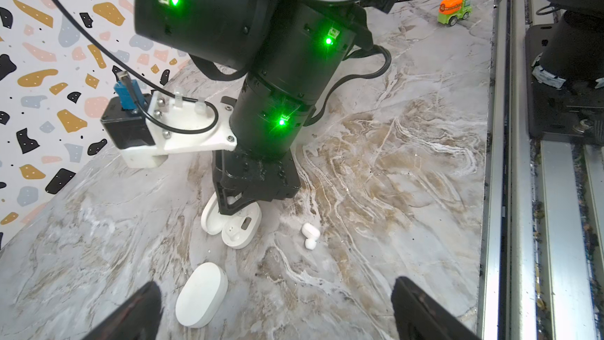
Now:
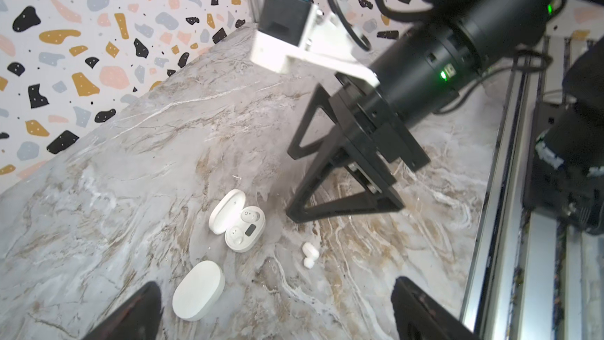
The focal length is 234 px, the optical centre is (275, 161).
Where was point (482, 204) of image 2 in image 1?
[486, 145]
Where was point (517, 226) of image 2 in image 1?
[528, 159]
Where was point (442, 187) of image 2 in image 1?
[440, 137]
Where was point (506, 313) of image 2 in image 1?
[532, 252]
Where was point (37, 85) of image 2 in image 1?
[25, 130]
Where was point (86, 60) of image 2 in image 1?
[69, 96]
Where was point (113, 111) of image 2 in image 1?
[104, 140]
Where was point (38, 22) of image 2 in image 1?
[14, 68]
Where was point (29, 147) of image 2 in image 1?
[28, 192]
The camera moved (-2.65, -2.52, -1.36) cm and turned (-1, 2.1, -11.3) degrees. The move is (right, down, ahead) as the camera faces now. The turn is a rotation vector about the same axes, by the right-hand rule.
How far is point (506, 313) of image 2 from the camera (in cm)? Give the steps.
In image 1: (532, 252)
Lens distortion: small, but non-square pixels can throw off triangulation
Estimated depth: about 22.2 cm
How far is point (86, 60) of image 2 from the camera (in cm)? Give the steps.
In image 1: (69, 96)
Lens distortion: small, but non-square pixels can throw off triangulation
Estimated depth: about 50.8 cm
